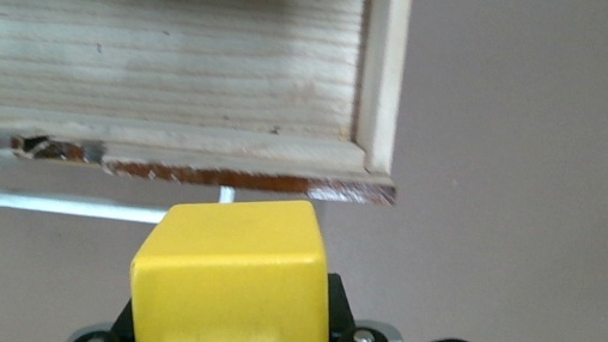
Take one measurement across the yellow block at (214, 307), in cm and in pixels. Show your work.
True size ≈ 5.0 cm
Edges: (133, 307), (327, 307)
Size in the image = 327 - 133 = 194 px
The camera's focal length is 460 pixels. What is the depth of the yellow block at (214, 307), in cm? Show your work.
Depth = focal length · true size / size in the image = 460 · 5.0 / 194 = 11.9 cm
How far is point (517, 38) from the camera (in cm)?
39.6
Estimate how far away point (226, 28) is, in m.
0.27
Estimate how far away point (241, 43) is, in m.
0.27
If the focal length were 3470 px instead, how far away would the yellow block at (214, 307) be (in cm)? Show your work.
Depth = focal length · true size / size in the image = 3470 · 5.0 / 194 = 89.4 cm
